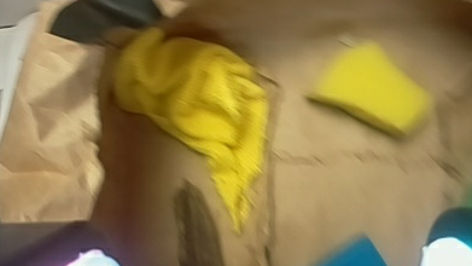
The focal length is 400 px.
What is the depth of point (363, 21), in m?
0.241
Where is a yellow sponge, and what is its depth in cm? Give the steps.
Position in the image: (374, 88)
Edge pixels: (360, 121), (389, 58)
Size in pixels = sqrt((389 - 360)^2 + (121 - 58)^2) = 69 px
Physical size ≈ 3.8 cm
Distance from the camera = focal length * physical size / size in pixels = 400 * 3.8 / 69 = 22.0 cm
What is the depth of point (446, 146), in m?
0.227
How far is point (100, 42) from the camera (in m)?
0.139
